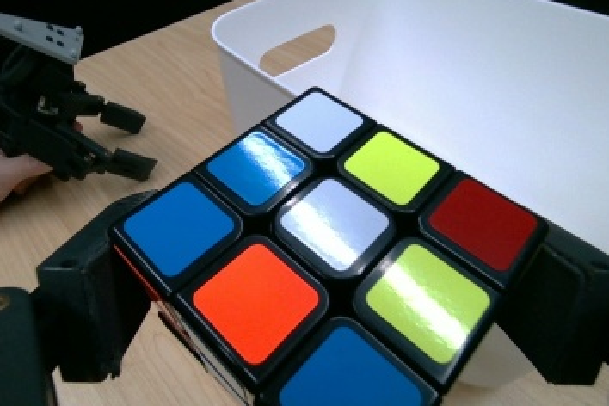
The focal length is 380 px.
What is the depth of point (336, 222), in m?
0.073
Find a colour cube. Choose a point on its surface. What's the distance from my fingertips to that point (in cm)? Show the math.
Where the fingertips would meet: at (311, 221), depth: about 11.2 cm
Colour cube: at (326, 255), depth: about 6.9 cm
Forward = object depth - fingertip depth = 6.9 - 11.2 = -4.3 cm
Right of the fingertips: about -0.1 cm
Down from the fingertips: about 0.4 cm
Distance = sqrt(forward^2 + right^2 + down^2) = sqrt((-4.3)^2 + (-0.1)^2 + 0.4^2) = 4.3 cm
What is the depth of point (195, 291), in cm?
6.5
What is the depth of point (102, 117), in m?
0.376
